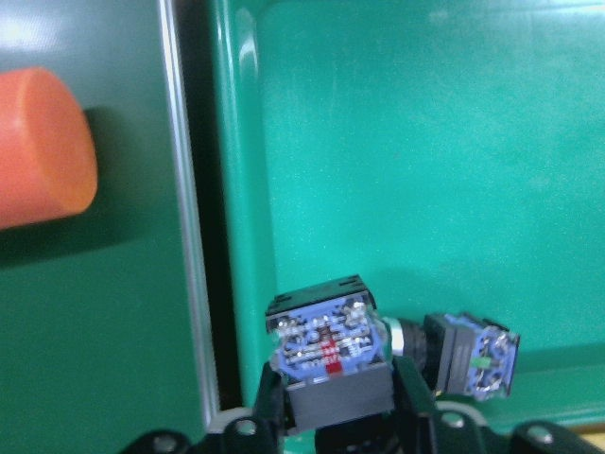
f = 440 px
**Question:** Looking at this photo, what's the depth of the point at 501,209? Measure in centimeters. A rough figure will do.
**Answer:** 24 centimetres

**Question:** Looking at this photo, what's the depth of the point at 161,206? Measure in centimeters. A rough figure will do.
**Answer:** 23 centimetres

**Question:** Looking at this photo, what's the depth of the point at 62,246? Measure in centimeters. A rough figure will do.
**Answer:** 23 centimetres

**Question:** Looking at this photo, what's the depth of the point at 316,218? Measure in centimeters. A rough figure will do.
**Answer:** 24 centimetres

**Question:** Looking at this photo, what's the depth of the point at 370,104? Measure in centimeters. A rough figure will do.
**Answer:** 23 centimetres

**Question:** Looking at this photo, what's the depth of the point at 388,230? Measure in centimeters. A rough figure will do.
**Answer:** 24 centimetres

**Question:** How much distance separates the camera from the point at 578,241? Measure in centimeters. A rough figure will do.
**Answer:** 25 centimetres

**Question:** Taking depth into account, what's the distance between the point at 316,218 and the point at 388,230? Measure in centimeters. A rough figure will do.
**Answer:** 4 centimetres

